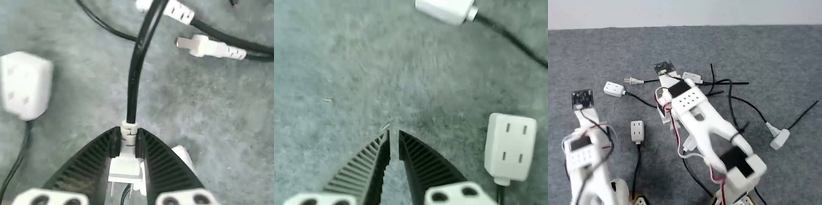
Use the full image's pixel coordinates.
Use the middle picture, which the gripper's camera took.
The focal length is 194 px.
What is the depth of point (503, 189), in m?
0.14
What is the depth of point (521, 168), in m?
0.13
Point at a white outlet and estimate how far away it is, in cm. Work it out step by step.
Location: (512, 147)
Endpoints: (504, 185), (514, 115)
Apparent size = √((514 - 504)² + (185 - 115)²) = 71 px
Physical size ≈ 5.1 cm
Distance from the camera = focal length × physical size / apparent size = 194 × 5.1 / 71 = 13.9 cm
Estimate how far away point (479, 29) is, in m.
0.16
